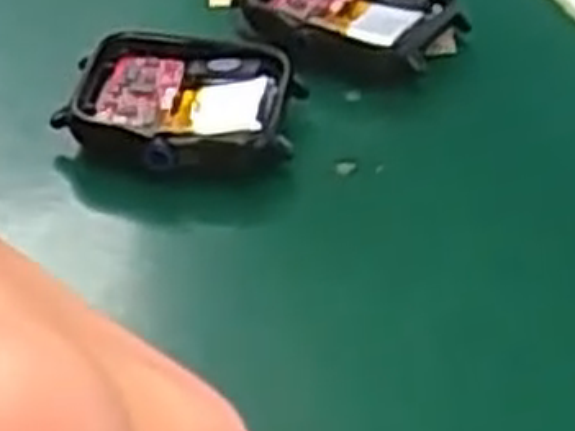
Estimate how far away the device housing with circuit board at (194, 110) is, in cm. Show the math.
Endpoints: (49, 122), (292, 148)
Physical span ≈ 5.1 cm
Span in the image = √((292 - 49)² + (148 - 122)²) = 244 px
Focal length ≈ 1250 px
Distance from the camera = focal length × physical span / span in the image = 1250 × 5.1 / 244 = 26.1 cm
